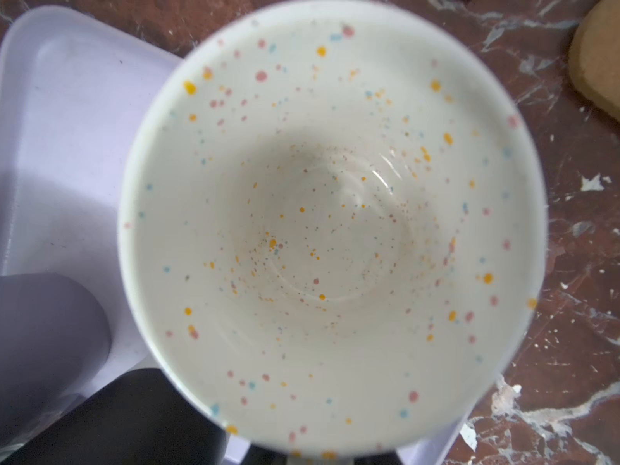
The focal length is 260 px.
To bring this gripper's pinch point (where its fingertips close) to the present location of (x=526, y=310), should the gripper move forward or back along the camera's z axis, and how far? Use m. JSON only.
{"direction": "back", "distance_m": 0.041}

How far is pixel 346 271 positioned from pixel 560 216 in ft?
0.414

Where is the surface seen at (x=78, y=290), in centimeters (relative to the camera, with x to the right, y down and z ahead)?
(-14.6, 3.4, 16.9)

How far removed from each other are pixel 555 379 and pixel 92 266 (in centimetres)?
29.8

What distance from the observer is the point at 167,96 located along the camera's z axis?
0.055 metres

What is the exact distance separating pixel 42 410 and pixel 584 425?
0.309 meters

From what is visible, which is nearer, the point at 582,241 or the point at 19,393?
the point at 19,393

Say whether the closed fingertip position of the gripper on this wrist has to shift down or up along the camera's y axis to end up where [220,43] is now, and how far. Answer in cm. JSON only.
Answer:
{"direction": "up", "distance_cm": 8.6}

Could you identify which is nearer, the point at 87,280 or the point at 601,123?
the point at 601,123

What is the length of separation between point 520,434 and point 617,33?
21.6 centimetres

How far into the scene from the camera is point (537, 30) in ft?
0.432

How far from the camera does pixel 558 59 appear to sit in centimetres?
13.3

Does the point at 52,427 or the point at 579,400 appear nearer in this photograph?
the point at 52,427

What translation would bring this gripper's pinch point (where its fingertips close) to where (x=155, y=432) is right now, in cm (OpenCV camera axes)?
(-6.4, 2.6, 1.4)

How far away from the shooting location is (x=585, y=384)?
0.514ft

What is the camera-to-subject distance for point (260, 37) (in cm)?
5.3

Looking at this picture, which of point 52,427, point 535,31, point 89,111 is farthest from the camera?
point 89,111

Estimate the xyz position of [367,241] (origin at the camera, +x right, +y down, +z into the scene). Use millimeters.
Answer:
(29, 4, 130)

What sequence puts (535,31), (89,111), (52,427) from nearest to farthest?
(52,427) → (535,31) → (89,111)

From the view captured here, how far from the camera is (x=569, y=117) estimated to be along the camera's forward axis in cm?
13.6

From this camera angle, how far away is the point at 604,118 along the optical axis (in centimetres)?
13.5

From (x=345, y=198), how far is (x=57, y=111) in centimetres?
17.3

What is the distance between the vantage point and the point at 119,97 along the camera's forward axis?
0.152 metres

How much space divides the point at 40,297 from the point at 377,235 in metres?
0.188

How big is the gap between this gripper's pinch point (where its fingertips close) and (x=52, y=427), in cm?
10.4

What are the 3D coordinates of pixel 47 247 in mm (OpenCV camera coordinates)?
(-166, 9, 170)

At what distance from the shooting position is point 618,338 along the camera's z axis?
0.151 meters
